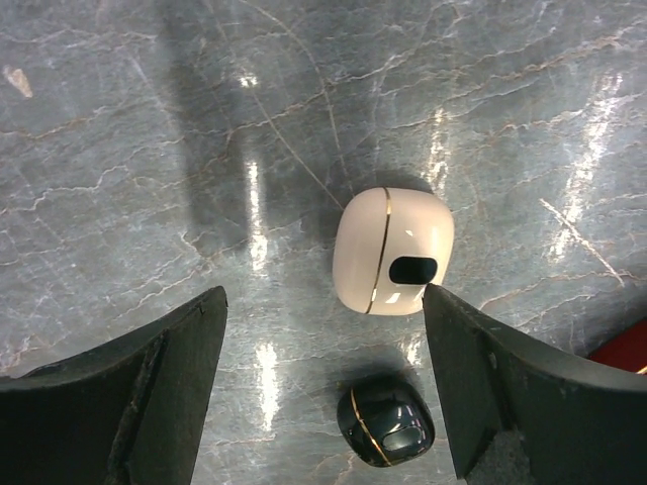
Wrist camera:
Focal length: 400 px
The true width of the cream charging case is 4.3 centimeters.
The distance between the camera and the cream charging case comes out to 14.4 centimeters.
